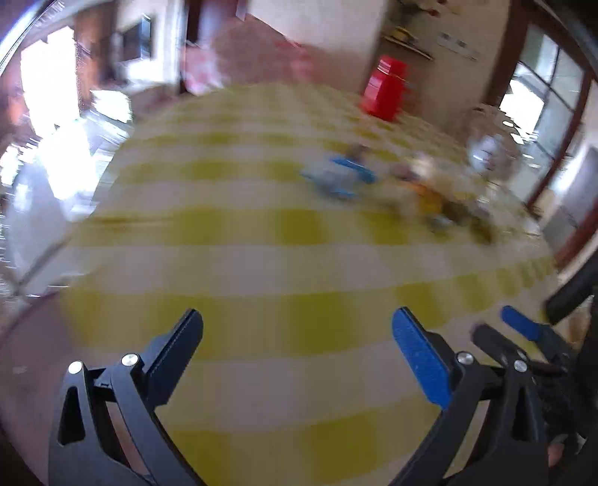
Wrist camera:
Is distance camera to the surface at (349, 116) smaller than 100 cm?
=> yes
what's the real distance the surface at (349, 116) to the surface at (101, 236)
A rough figure will do. Reply in plain English.
=> My estimate is 68 cm.
Estimate the distance from the camera to the surface at (399, 89). A rough figure will do. Reply in plain English.
=> 60 cm.
Roughly how far is the surface at (399, 89) from the surface at (293, 318) in the actual scene? A rough figure will do. Reply in plain English.
=> approx 80 cm
How far do you reckon the surface at (269, 119) is from the surface at (415, 407)? A rough figure will do. Reply in plain English.
=> Close to 58 cm.
Please tell me the depth of the surface at (106, 226) as seen from the camera. A rough figure will do. Reply in plain English.
=> Roughly 21 cm from the viewpoint.
The surface at (269, 119) or the surface at (415, 407): which one is nearer the camera? Reply in plain English.
=> the surface at (415, 407)
